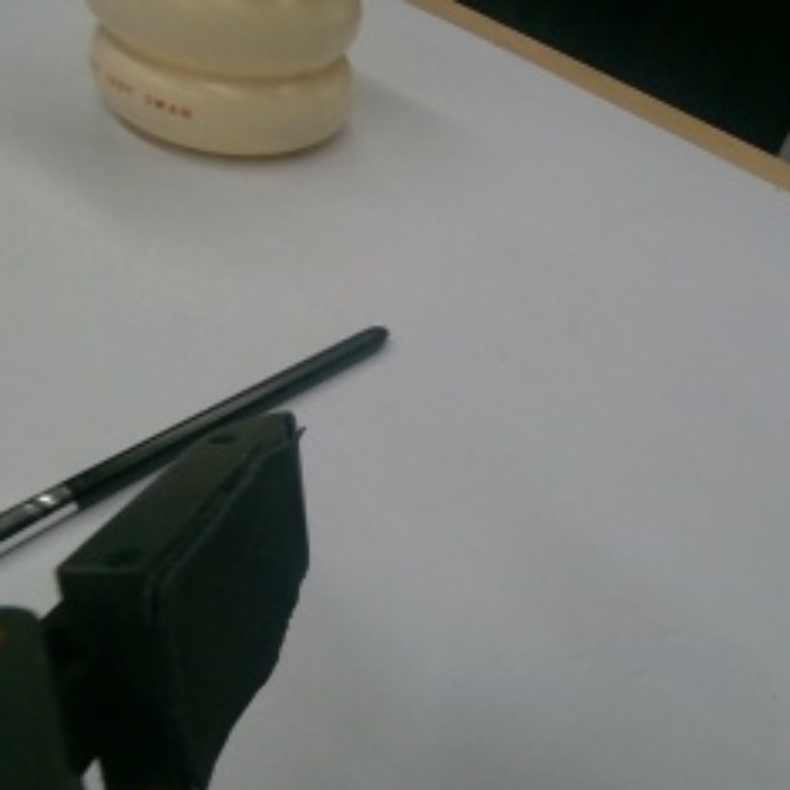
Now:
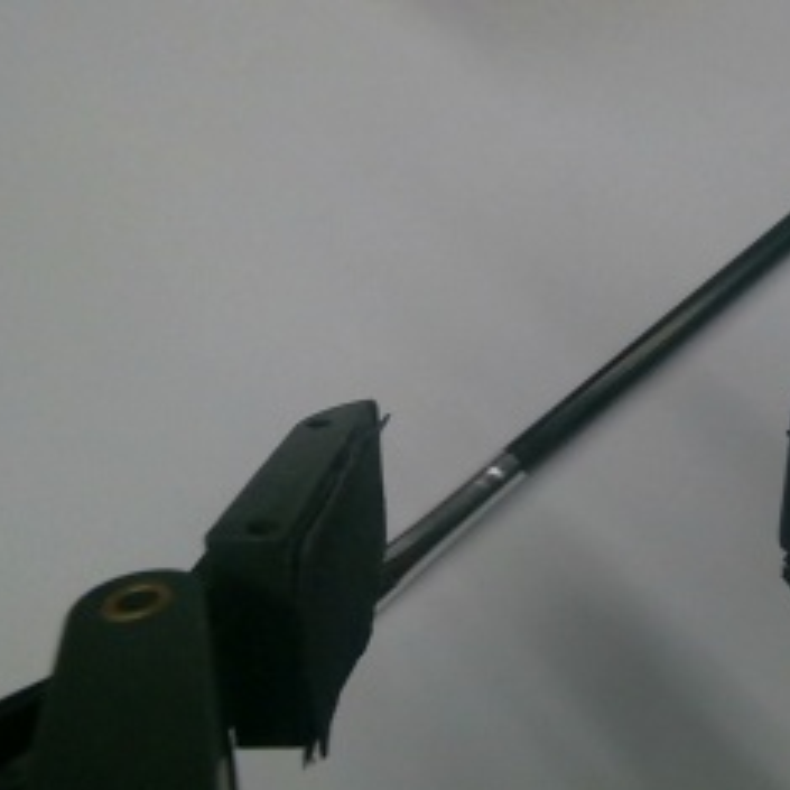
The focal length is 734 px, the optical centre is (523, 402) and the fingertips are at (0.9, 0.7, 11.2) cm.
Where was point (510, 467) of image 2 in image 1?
[62, 497]
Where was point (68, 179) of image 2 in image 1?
out of view
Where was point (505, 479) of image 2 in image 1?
[56, 506]
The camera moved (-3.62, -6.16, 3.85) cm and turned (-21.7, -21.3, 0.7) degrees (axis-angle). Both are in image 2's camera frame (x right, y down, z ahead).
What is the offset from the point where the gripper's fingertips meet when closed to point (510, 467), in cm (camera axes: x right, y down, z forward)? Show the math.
In image 1: (62, 497)
Lens distortion: small
Corrected for the turn = (62, 497) rotated by (21.7, 21.3, -0.7) degrees = (379, 221)
Parallax in y = 221 − 467 = -246 px
Pixels from centre = 221 − 402 = -181 px
Depth = (focal length × move down − pixels from centre × move ahead) / parallax = (734 × (-6.16) − (-181) × 3.85) / (-246) = (-4521.44 − (-696.85)) / (-246) = -3824.59 / (-246) = 15.5 cm
Right of the camera = (x − centre x) × depth / focal length = (510 − 523) × 15.5 / 734 = -0.3 cm
Down from the camera = (y − centre y) × depth / focal length = (467 − 402) × 15.5 / 734 = 1.4 cm
From the fingertips = (right, down, depth) − fingertips = (-0.3, 1.4, 15.5) − (0.9, 0.7, 11.2) = (-1.2, 0.7, 4.3) cm
Would closing now pinch that exact spot? no
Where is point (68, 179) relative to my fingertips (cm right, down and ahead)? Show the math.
In image 1: out of view, so can't triangulate
Depth ≈ 19.9 cm
Right of the camera ≈ -12.5 cm
Down from the camera ≈ -6.1 cm
From the fingertips = (right, down, depth) − fingertips = (-12.5, -6.1, 19.9) − (0.9, 0.7, 11.2) = (-13.4, -6.8, 8.7) cm
Would closing now pinch that exact spot? no
